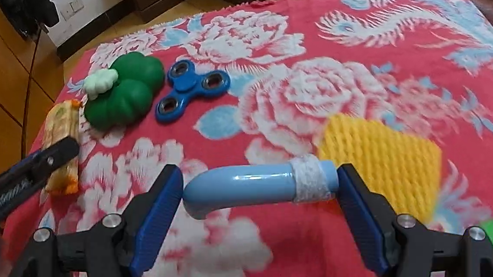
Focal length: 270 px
Q: To focus on the blue handle at pixel [252, 185] instead of the blue fidget spinner at pixel [188, 85], should a photographer set the lens farther or nearer? Return JSON.
A: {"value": "nearer"}
Q: If objects in the photo were listed from top to bottom, which of the blue fidget spinner at pixel [188, 85] or the blue handle at pixel [252, 185] would come later? Return JSON.
A: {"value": "the blue handle"}
Q: After rotating the image 180 degrees, would the blue fidget spinner at pixel [188, 85] be shown higher than the blue handle at pixel [252, 185]? Return JSON.
A: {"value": "no"}
